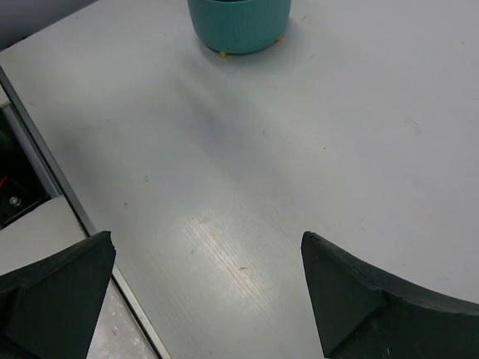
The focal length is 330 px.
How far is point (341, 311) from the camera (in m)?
0.100
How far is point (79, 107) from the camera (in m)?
0.480
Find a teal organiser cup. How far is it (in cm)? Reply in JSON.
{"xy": [233, 27], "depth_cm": 42.8}
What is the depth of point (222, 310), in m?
0.329
